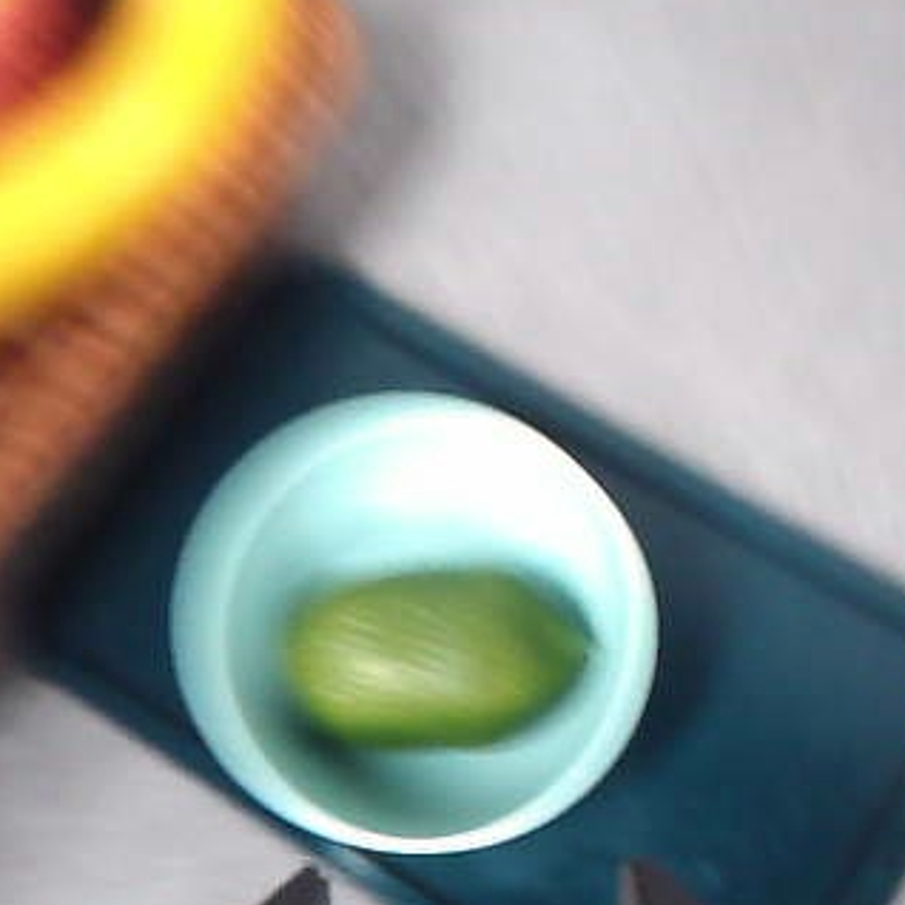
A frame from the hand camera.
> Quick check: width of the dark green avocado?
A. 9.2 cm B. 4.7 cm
B
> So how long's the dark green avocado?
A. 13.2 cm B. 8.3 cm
B
